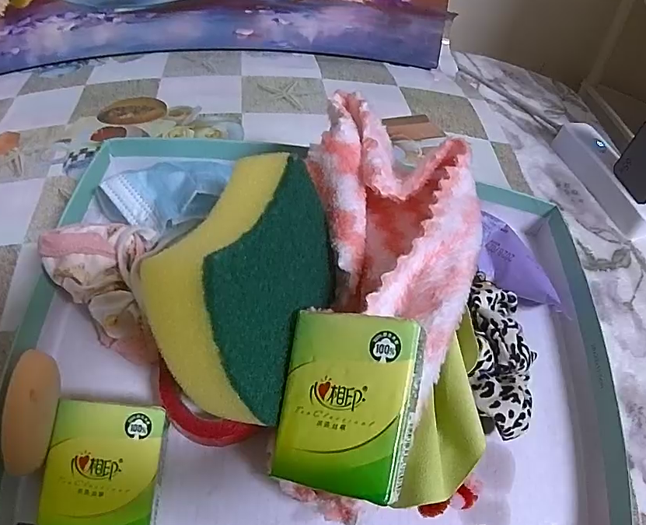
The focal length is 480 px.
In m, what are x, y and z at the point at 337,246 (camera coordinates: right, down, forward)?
(0.007, -0.007, 0.215)

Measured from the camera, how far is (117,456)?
159 mm

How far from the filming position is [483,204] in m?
0.306

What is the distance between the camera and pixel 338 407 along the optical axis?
158 millimetres

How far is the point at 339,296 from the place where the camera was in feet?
0.725

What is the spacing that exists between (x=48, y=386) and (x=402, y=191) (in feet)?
0.571

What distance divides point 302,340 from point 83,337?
11.7 cm

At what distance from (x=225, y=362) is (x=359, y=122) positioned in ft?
0.442

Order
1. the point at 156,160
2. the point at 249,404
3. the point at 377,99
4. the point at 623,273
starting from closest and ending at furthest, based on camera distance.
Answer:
the point at 249,404, the point at 156,160, the point at 623,273, the point at 377,99

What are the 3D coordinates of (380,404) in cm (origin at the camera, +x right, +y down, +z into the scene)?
(2.0, 4.6, 15.3)

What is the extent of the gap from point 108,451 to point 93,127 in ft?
0.849

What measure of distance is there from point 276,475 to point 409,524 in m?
0.071

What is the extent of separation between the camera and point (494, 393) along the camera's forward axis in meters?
0.202

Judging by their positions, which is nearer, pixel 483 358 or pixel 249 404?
pixel 249 404

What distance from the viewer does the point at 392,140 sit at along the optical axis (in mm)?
354

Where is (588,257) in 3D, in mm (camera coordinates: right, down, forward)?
(200, -16, 323)

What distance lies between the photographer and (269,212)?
0.172 metres

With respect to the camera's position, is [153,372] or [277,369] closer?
[277,369]

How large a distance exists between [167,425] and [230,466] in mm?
33

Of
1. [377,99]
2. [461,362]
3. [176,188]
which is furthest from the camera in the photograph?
[377,99]

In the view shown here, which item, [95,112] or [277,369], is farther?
[95,112]

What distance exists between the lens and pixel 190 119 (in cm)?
33.7

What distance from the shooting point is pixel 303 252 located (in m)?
0.193
